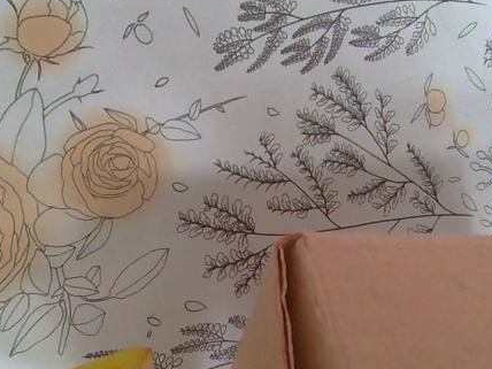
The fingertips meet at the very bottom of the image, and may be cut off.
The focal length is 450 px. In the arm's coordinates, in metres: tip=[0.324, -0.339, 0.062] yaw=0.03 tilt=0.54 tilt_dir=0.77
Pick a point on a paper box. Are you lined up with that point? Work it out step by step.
Paper box: at (410, 358)
Spot straight below the gripper: (222, 368)
Offset right in the picture ≈ 0.009 m
Offset up in the picture ≈ 0.016 m
Picture right, in the arm's axes = (cos(yaw), sin(yaw)) = (cos(0.03), sin(0.03)) = (1.000, 0.030)
Picture up, in the arm's axes = (-sin(yaw), cos(yaw)) = (-0.030, 1.000)
Move = offset right × picture right + offset up × picture up = 0.009 × (1.000, 0.030) + 0.016 × (-0.030, 1.000) = (0.009, 0.016) m
Goal = tip + move = (0.324, -0.339) + (0.009, 0.016) = (0.333, -0.323) m
Distance to move = √(0.009² + 0.016²) = 0.018 m
Lined up (within 0.02 m)? 0.018 < 0.02, so yes
